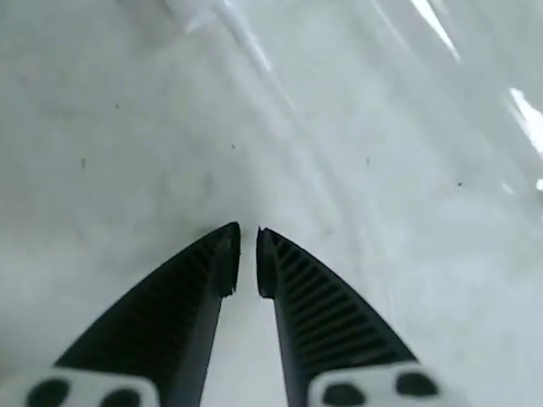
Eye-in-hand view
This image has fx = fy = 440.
1. So which is further, pixel x=65, y=32 or pixel x=85, y=351?
Options: pixel x=65, y=32 | pixel x=85, y=351
pixel x=65, y=32
2. How far from the camera would you say pixel x=250, y=77 is?
Options: 10 inches | 14 inches | 7 inches | 5 inches
5 inches
3. Would you say pixel x=89, y=285 sits under 6.9 inches away from the camera?
Options: Yes | No
Yes
4. Need the farther of pixel x=373, y=214 and pixel x=37, y=169 from the camera.
Options: pixel x=37, y=169 | pixel x=373, y=214
pixel x=373, y=214
5. Measure the straight-line distance from pixel x=96, y=240 to pixel x=65, y=32.
Options: 2 inches | 1 inch
2 inches
6. Give the depth of pixel x=96, y=240 relative to the camera.
Options: 5 inches | 3 inches
5 inches
